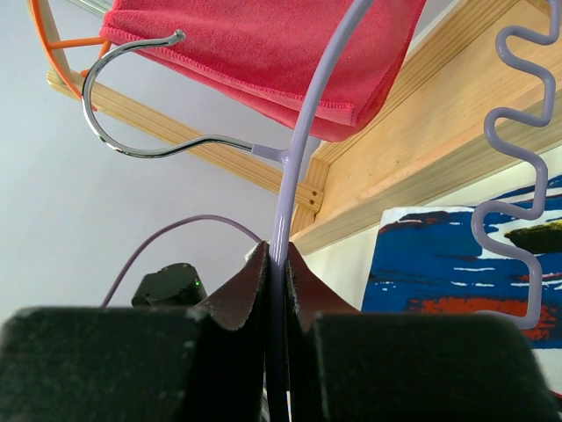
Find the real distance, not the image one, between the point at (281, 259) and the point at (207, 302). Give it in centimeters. Around 3.9 cm.
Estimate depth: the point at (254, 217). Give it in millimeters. Maybe 929 mm.
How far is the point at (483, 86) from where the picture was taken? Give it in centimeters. The camera is 38.6 cm from the point at (483, 86).
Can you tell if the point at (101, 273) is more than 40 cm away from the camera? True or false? true
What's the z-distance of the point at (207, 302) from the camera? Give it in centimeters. The camera is 8.6 cm from the point at (207, 302).
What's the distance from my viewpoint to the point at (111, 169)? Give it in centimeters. Looks like 81.2 cm.
